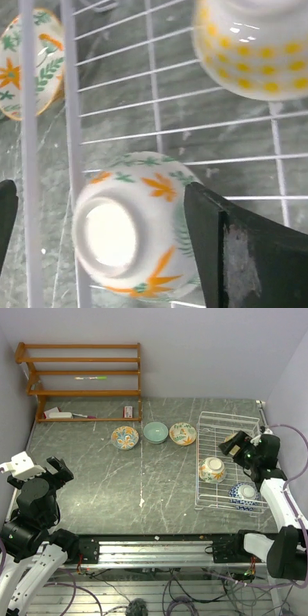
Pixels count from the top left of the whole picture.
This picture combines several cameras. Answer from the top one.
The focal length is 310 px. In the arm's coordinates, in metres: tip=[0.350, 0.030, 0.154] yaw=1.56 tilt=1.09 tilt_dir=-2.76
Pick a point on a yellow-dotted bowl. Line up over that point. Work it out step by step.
Yellow-dotted bowl: at (278, 27)
Going straight down, the gripper lands at: (173, 182)
Offset right in the picture ~ 0.070 m
Offset up in the picture ~ 0.083 m
Picture right, in the arm's axes = (cos(yaw), sin(yaw)) = (cos(1.56), sin(1.56)) = (0.011, 1.000)
Picture up, in the arm's axes = (-sin(yaw), cos(yaw)) = (-1.000, 0.011)
Move = offset right * picture right + offset up * picture up = 0.070 * (0.011, 1.000) + 0.083 * (-1.000, 0.011) = (-0.082, 0.071) m
New position = tip + move = (0.350, 0.030) + (-0.082, 0.071) = (0.268, 0.101) m
Length of the move = sqrt((-0.082)**2 + 0.071**2) = 0.108 m
Lined up before the move (within 0.02 m)? 0.108 >= 0.02, so no
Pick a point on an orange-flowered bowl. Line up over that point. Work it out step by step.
Orange-flowered bowl: at (129, 231)
Going straight down, the gripper lands at: (173, 182)
Offset right in the picture ~ -0.019 m
Offset up in the picture ~ -0.030 m
Picture right, in the arm's axes = (cos(yaw), sin(yaw)) = (cos(1.56), sin(1.56)) = (0.011, 1.000)
Picture up, in the arm's axes = (-sin(yaw), cos(yaw)) = (-1.000, 0.011)
Move = offset right * picture right + offset up * picture up = -0.019 * (0.011, 1.000) + (-0.030) * (-1.000, 0.011) = (0.030, -0.019) m
New position = tip + move = (0.350, 0.030) + (0.030, -0.019) = (0.380, 0.011) m
Length of the move = sqrt(0.030**2 + (-0.019)**2) = 0.036 m
Lined up before the move (within 0.02 m)? 0.036 >= 0.02, so no
